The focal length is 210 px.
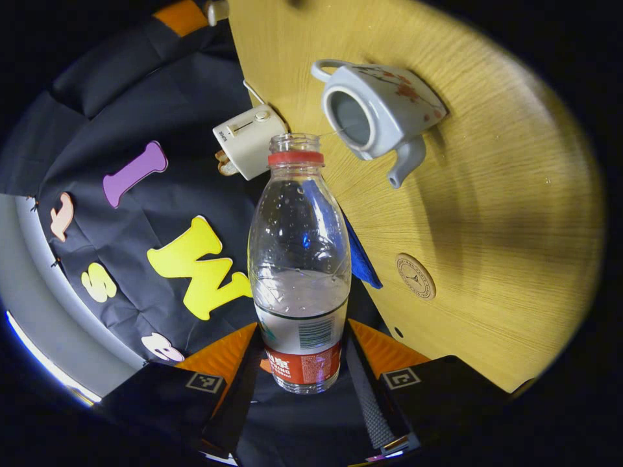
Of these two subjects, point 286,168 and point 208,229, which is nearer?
point 286,168

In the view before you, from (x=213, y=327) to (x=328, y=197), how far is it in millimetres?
754

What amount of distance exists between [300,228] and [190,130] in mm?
661

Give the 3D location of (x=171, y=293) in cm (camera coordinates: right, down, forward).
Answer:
(-48.6, 23.5, 57.3)

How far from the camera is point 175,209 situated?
52.3cm

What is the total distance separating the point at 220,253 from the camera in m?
0.561

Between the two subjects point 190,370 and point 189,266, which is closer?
point 190,370

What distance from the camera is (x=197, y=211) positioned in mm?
534

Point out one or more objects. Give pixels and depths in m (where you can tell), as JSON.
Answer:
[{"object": "bottle", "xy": [300, 259], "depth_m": 0.095}, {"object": "table", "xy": [506, 214]}, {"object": "round coaster", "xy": [415, 276]}, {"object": "teapot", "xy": [381, 120]}]

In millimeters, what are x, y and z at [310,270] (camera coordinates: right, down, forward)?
(0, 20, 96)

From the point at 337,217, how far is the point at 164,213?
62.5cm

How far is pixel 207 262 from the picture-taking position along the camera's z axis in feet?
1.834

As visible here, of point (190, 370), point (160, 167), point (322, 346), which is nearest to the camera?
point (190, 370)

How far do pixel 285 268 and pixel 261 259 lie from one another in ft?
0.045

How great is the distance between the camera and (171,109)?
1.549ft

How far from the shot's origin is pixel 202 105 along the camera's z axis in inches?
19.78

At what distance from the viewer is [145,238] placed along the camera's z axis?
20.68 inches

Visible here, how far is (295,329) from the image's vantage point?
9.8 centimetres
